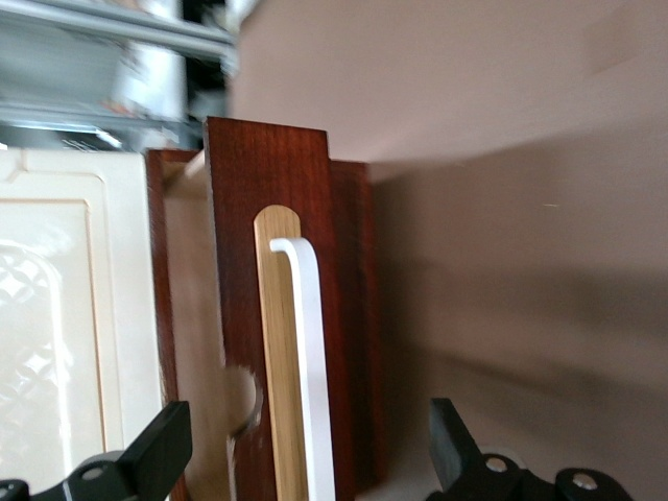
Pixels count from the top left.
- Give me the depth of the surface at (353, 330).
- 16.1 in
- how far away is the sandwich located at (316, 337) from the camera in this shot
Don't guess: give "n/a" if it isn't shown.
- n/a
